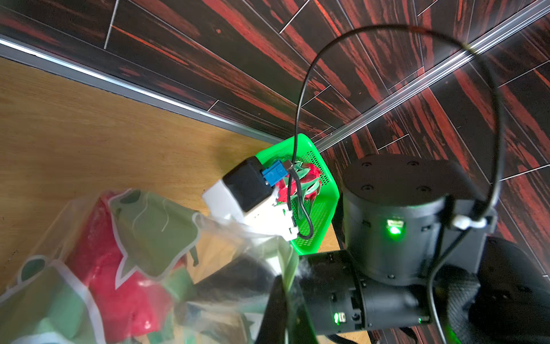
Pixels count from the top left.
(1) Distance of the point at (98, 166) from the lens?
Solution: 30.4 centimeters
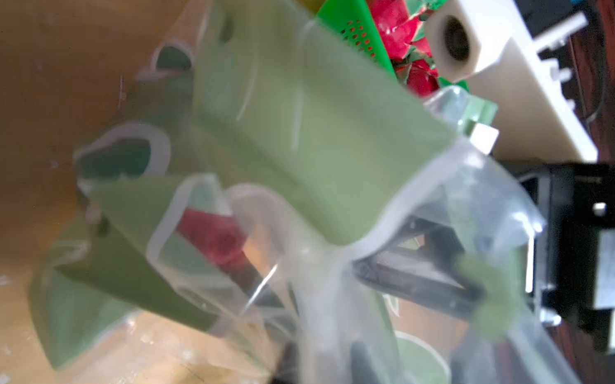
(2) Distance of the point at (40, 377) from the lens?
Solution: 15.7 centimeters
